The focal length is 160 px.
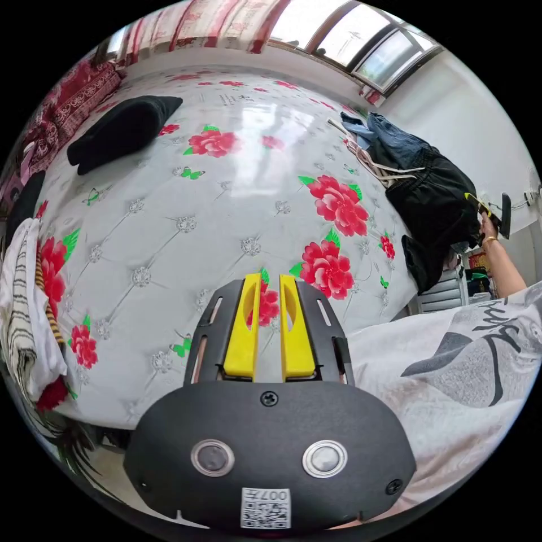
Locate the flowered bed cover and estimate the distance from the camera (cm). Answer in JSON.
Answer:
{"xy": [186, 226], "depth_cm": 23.5}

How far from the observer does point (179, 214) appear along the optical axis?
0.769ft

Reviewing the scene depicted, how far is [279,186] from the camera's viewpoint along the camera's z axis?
318 millimetres

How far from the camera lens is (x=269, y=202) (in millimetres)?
297

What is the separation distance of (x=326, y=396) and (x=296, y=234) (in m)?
0.282

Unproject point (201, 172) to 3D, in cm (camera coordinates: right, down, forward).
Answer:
(-14.8, -21.2, 26.7)

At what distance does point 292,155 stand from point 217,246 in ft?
1.125

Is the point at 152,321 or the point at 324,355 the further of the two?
the point at 152,321

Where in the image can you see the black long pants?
[437,209]

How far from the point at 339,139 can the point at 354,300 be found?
2.312 ft

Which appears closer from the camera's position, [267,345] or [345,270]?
[267,345]

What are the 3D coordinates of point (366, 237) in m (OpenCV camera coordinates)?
(0.245, -0.100, 0.369)

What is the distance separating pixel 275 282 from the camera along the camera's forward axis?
0.862 feet

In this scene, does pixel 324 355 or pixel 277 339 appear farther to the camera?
pixel 277 339

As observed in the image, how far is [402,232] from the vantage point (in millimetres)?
467

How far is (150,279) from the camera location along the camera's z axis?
19.9 centimetres

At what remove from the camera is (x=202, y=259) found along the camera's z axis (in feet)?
0.765

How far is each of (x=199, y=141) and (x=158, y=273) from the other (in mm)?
341

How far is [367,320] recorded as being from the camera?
0.993 ft
